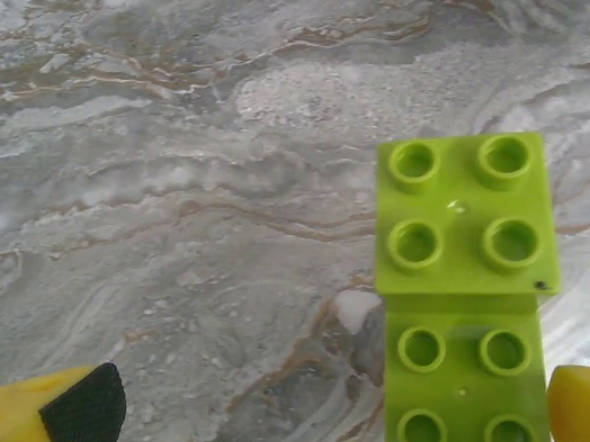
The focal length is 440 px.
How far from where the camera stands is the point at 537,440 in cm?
7.5

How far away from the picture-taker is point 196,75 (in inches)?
9.48

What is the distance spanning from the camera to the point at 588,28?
0.826ft

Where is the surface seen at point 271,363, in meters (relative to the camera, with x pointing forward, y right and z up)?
(0.189, -0.010, -0.061)

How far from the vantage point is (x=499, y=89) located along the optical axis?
0.776 ft

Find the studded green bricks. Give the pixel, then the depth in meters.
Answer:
(463, 219), 0.086 meters

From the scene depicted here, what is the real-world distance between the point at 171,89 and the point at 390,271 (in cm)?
18.9

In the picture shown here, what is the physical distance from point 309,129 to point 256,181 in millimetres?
39

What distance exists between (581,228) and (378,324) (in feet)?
0.372

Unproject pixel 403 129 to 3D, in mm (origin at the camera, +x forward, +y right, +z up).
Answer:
(228, 57, 48)

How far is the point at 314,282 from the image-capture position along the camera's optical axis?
201 mm

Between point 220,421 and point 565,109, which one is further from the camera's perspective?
point 565,109

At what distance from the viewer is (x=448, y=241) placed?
3.39 inches

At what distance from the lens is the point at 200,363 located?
0.189 m

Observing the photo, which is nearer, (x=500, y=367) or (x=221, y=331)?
(x=500, y=367)

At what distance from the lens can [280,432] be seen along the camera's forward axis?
17.9cm

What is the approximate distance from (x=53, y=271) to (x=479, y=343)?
187 millimetres

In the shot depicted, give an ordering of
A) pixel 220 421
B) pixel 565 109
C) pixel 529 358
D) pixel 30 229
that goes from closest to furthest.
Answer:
1. pixel 529 358
2. pixel 220 421
3. pixel 30 229
4. pixel 565 109
